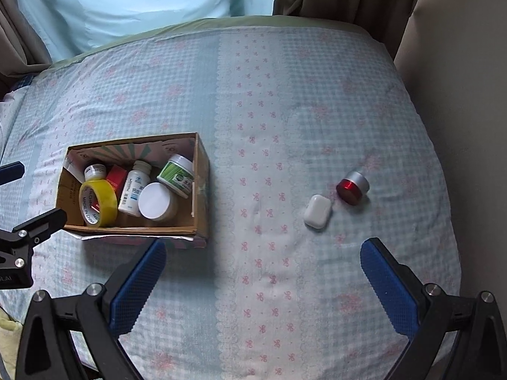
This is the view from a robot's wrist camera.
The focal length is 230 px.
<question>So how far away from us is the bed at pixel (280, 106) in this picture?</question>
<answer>19.7 inches or so.</answer>
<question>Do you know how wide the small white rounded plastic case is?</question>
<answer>Something like 1.8 inches.</answer>
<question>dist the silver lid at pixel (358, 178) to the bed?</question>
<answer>That's roughly 9.3 inches.</answer>
